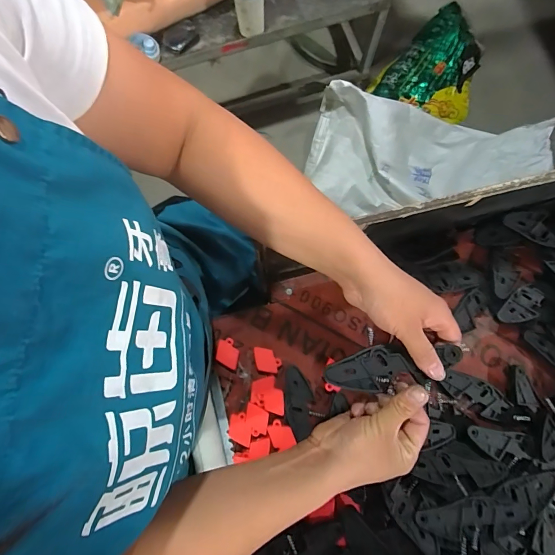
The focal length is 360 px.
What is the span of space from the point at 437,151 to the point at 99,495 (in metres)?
1.43

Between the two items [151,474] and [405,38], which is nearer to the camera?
[151,474]

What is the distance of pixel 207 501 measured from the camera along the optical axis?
32.3cm

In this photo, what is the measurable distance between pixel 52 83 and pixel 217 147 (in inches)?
5.22

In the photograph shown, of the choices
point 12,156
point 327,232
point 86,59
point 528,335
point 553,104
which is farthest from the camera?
point 553,104

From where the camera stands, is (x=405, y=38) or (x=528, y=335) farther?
(x=405, y=38)

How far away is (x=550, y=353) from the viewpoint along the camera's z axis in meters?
0.48

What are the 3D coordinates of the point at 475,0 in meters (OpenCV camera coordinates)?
(0.796, -1.116, 1.449)

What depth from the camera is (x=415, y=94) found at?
1.30 m

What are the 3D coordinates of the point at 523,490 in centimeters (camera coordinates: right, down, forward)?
(29.0, 25.1, 42.4)

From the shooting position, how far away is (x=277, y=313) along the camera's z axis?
0.51m

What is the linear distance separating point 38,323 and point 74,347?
26mm

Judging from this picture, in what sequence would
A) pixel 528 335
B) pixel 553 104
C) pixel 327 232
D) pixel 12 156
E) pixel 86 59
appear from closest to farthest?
pixel 12 156, pixel 86 59, pixel 327 232, pixel 528 335, pixel 553 104

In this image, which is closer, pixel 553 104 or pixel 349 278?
pixel 349 278

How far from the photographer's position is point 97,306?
0.20 metres

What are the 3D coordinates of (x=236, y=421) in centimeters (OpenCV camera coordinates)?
(-5.5, 19.2, 47.9)

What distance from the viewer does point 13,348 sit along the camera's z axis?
163 millimetres

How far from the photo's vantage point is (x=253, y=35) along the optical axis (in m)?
1.00

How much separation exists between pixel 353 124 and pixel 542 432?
3.613 feet

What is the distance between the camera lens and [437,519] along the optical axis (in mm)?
413

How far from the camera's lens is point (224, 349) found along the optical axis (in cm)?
49.0

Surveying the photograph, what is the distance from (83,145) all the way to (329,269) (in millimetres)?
216

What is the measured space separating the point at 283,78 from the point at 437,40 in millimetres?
583
